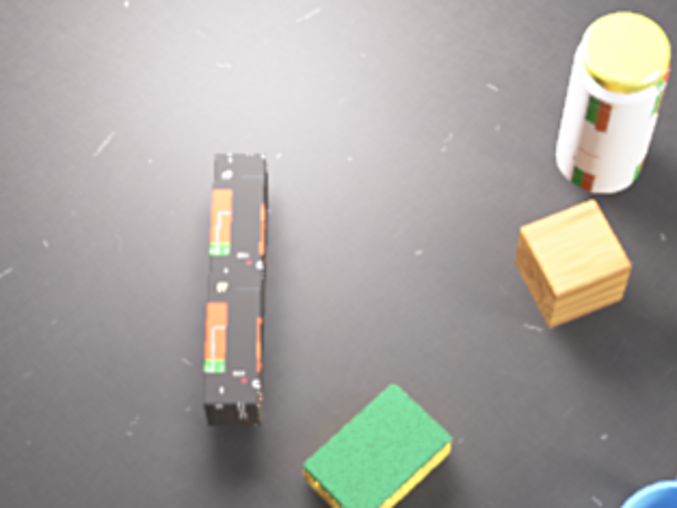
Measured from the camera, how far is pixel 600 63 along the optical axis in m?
1.116

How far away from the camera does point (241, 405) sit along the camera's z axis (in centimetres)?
112.7

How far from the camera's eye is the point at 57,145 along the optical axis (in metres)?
1.271

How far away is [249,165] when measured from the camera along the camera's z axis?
1211 mm

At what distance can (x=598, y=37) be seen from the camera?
44.30 inches

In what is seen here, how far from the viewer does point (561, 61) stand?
51.03 inches

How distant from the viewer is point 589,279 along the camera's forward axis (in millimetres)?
1148
